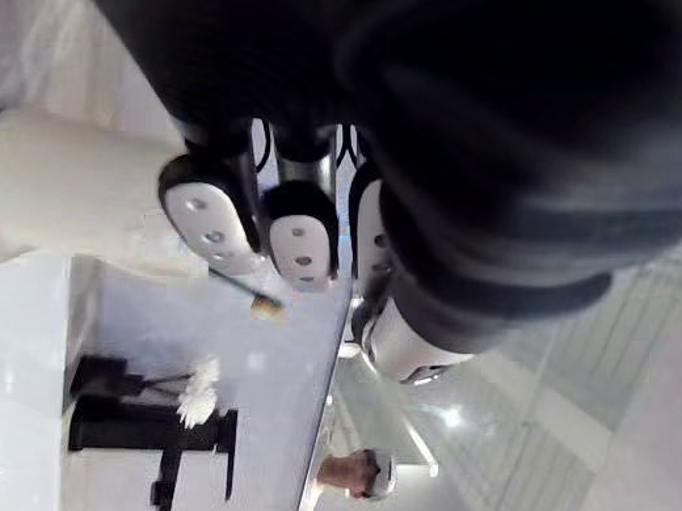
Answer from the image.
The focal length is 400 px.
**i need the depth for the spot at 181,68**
72 mm

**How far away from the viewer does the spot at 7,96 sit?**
266 mm

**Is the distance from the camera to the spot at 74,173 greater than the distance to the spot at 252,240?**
yes

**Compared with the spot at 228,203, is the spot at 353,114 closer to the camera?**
yes

